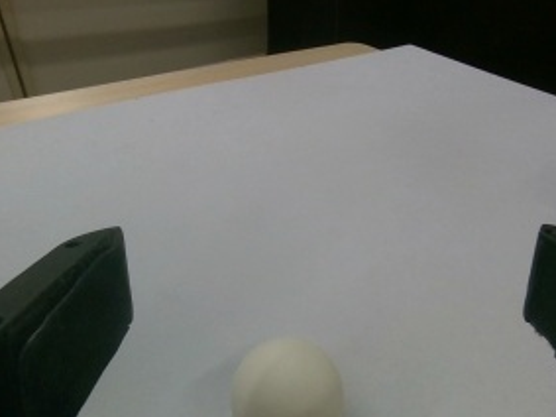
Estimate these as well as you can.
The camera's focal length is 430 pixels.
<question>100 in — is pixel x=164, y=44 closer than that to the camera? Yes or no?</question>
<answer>Yes.</answer>
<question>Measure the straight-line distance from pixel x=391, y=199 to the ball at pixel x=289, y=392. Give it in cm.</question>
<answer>18.4 cm.</answer>
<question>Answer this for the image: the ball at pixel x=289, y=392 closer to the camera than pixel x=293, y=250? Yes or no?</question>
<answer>Yes.</answer>
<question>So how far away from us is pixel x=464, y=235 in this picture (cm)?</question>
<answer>26.6 cm.</answer>
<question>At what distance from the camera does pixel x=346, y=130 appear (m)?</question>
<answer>0.372 m.</answer>
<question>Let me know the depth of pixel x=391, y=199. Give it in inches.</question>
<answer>11.5 in.</answer>
